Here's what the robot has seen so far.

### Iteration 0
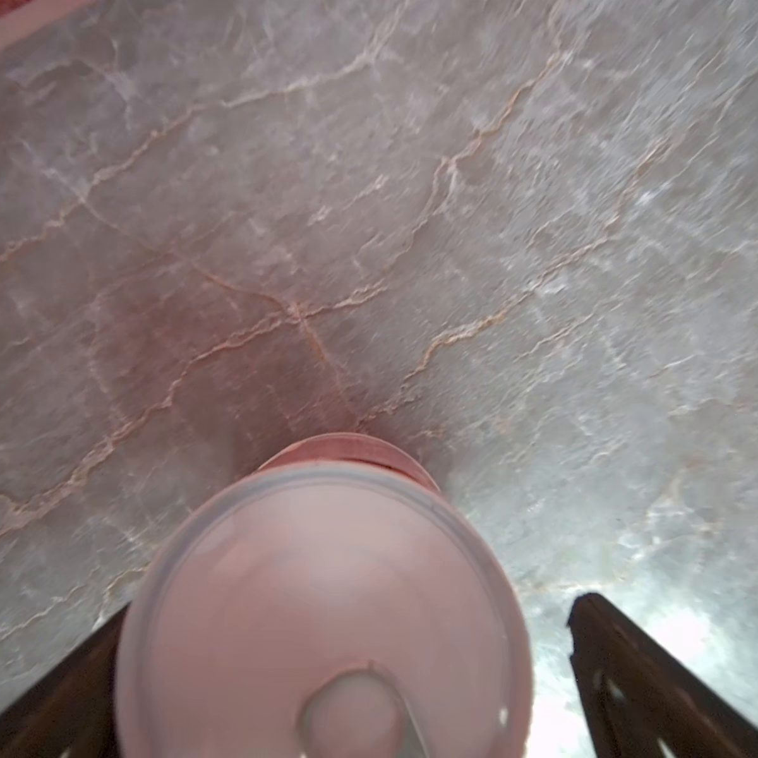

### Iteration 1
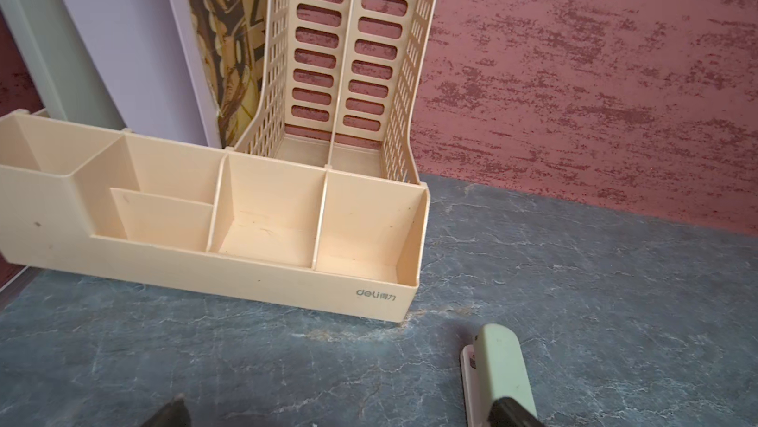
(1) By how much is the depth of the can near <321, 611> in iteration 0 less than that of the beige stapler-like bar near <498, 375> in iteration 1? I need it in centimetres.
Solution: 12.7 centimetres
